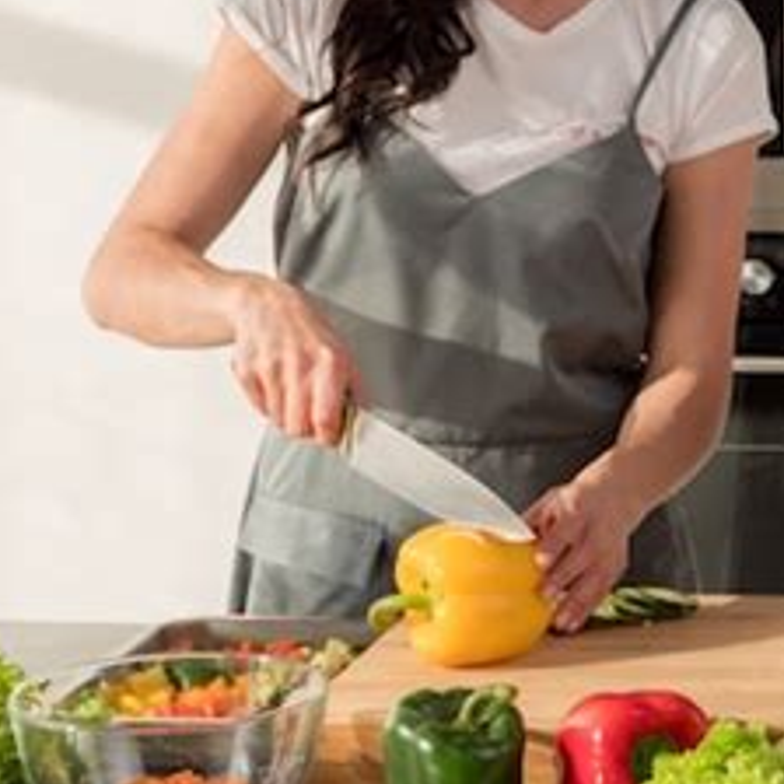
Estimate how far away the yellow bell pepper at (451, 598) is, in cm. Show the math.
Endpoints: (372, 612), (552, 611)
Real span: about 12.2 cm
Span in pixels = sqrt((552 - 372)^2 + (612 - 611)^2) = 180 px
Focal length: about 2980 px
Distance from the camera = focal length * real span / span in pixels = 2980 * 12.2 / 180 = 202.0 cm
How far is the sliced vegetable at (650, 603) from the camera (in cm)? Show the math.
Endpoints: (593, 611), (699, 605)
Real span: about 7.7 cm
Span in pixels = sqrt((699 - 593)^2 + (611 - 605)^2) = 106 px
Distance from the camera = focal length * real span / span in pixels = 2980 * 7.7 / 106 = 216.5 cm
